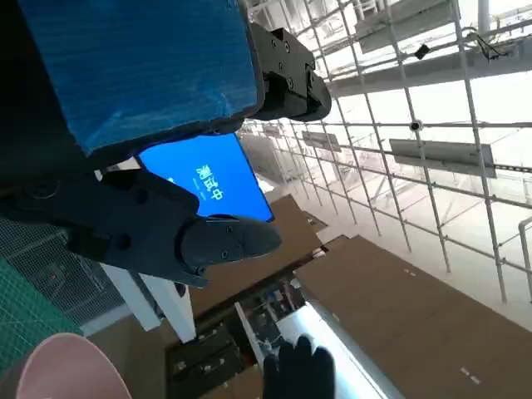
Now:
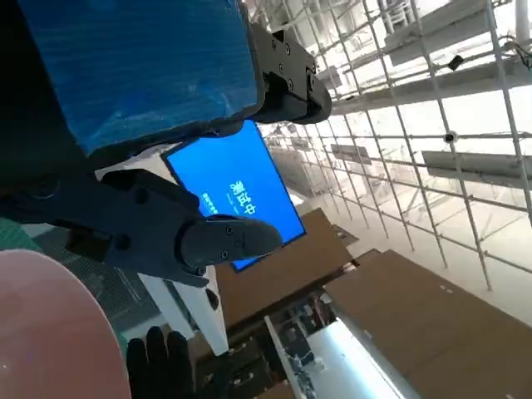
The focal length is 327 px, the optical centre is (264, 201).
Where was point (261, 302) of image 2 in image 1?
[232, 288]
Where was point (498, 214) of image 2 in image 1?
[458, 201]
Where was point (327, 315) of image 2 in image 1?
[297, 299]
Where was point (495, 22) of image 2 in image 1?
[459, 12]
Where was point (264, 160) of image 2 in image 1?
[232, 144]
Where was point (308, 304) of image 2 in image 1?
[279, 290]
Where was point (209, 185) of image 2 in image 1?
[175, 171]
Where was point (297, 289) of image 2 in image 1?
[267, 275]
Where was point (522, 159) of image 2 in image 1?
[481, 147]
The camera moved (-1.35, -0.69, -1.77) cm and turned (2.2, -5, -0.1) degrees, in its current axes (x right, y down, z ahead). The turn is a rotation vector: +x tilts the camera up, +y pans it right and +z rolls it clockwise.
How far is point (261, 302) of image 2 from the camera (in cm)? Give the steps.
Same point in image 1: (232, 288)
Lens distortion: small
Without the rotation = (232, 288) rotated by (-2.2, 5, 0.1) degrees = (260, 301)
Shift in x = 260 - 261 = -1 px, too small to triangulate
Estimated depth ≈ 328.3 cm
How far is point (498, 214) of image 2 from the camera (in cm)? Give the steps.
Same point in image 1: (458, 201)
Lens distortion: small
Without the rotation = (458, 201) rotated by (-2.2, 5, 0.1) degrees = (499, 214)
Shift in x = 499 - 498 = 1 px, too small to triangulate
Estimated depth ≈ 310.6 cm
